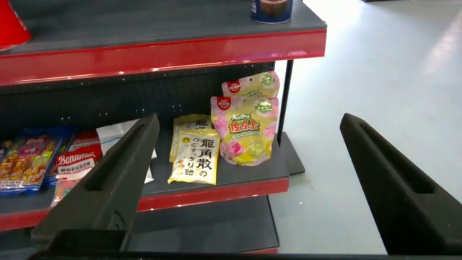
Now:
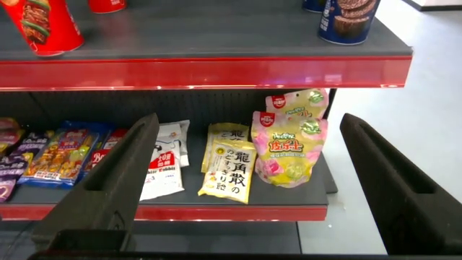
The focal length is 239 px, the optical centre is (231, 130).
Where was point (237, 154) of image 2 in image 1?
[203, 141]
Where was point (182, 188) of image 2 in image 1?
[152, 179]
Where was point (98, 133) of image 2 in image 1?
[61, 138]
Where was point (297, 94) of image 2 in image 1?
[250, 78]
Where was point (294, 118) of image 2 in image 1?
[249, 99]
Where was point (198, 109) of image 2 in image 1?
[161, 103]
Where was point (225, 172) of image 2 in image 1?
[192, 158]
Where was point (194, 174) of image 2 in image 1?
[163, 164]
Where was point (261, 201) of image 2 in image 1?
[228, 180]
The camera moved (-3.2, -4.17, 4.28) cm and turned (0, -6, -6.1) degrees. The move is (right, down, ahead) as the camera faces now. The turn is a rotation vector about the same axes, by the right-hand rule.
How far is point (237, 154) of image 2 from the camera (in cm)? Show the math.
In image 1: (203, 141)
Lens distortion: small
Without the rotation = (203, 141) rotated by (0, 6, 6.1) degrees = (227, 139)
Disparity in y = 139 - 154 = -15 px
Pixels from centre = 139 - 130 = 9 px
Depth = (focal length * move down - pixels from centre * move ahead) / disparity = (239 * (-4.17) - 9 * 4.28) / (-15) = (-996.63 - 38.52) / (-15) = -1035.15 / (-15) = 69.0 cm
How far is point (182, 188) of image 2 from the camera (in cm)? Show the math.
In image 1: (152, 179)
Lens distortion: small
Without the rotation = (152, 179) rotated by (0, 6, 6.1) degrees = (174, 170)
Disparity in y = 170 - 188 = -18 px
Pixels from centre = 170 - 130 = 40 px
Depth = (focal length * move down - pixels from centre * move ahead) / disparity = (239 * (-4.17) - 40 * 4.28) / (-18) = (-996.63 - 171.2) / (-18) = -1167.83 / (-18) = 64.9 cm
